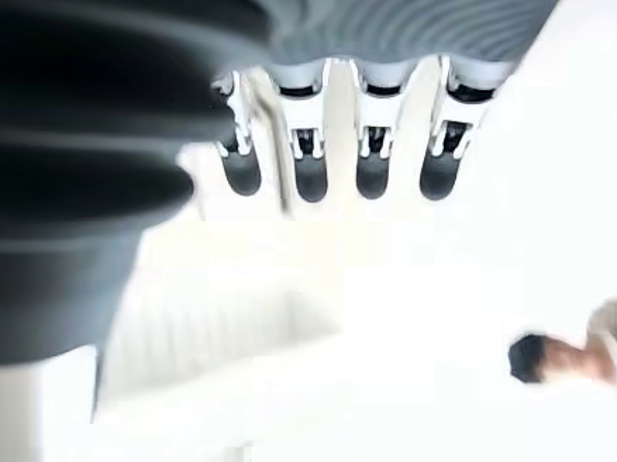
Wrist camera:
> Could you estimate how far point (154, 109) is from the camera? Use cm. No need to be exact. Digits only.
6
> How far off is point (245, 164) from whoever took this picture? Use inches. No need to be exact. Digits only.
7
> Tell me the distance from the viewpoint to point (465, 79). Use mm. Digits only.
138
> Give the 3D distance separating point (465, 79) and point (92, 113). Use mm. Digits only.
113
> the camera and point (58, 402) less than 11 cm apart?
yes
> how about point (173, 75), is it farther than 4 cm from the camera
yes
